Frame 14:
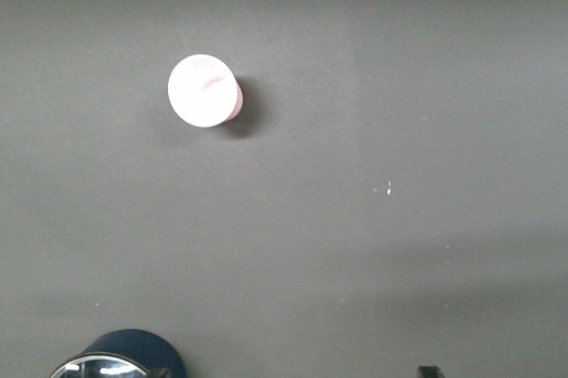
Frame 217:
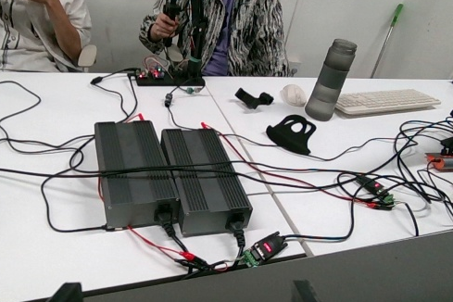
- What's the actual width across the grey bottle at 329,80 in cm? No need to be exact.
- Roughly 7cm.
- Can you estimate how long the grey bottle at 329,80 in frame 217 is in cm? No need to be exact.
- I'd say 22cm.
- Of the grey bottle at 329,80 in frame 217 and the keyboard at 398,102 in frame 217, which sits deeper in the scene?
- The keyboard, by depth.
